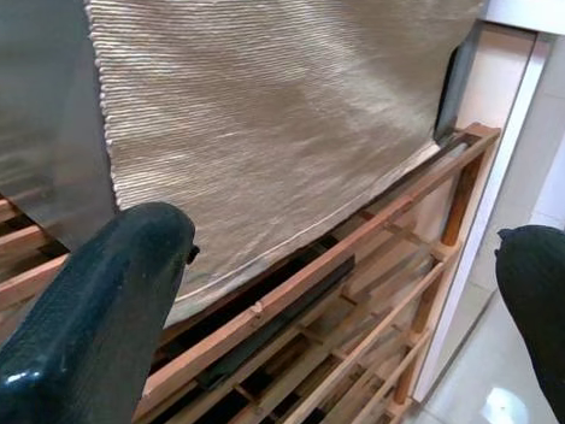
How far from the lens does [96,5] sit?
0.566 feet

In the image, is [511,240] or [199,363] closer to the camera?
[511,240]

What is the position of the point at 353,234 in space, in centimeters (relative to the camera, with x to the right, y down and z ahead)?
(5.7, 1.8, 39.2)

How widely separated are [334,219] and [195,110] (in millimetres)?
169

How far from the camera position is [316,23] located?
24.7 centimetres

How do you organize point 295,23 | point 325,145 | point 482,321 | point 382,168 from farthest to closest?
point 482,321 → point 382,168 → point 325,145 → point 295,23

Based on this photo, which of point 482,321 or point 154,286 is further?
point 482,321

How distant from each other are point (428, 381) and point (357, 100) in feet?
2.345

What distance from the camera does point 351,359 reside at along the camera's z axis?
52.5 cm

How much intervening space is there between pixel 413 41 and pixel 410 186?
0.162 m

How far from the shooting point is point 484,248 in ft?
2.552

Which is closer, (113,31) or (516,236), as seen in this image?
(516,236)

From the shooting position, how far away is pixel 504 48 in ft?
1.885

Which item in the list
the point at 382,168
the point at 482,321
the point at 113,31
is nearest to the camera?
the point at 113,31

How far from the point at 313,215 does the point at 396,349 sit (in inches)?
21.55

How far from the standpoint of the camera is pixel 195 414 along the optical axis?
1.459ft

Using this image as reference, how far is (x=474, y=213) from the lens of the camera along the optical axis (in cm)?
69.4

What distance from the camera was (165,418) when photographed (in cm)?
45.0

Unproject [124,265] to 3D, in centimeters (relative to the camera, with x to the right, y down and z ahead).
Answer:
(-2.4, 0.8, 7.3)

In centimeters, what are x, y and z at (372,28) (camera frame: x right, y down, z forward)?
(5.5, -11.3, 29.1)

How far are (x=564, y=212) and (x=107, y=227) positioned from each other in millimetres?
1187

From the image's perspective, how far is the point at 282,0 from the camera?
221 millimetres

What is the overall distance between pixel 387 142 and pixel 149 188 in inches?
8.39
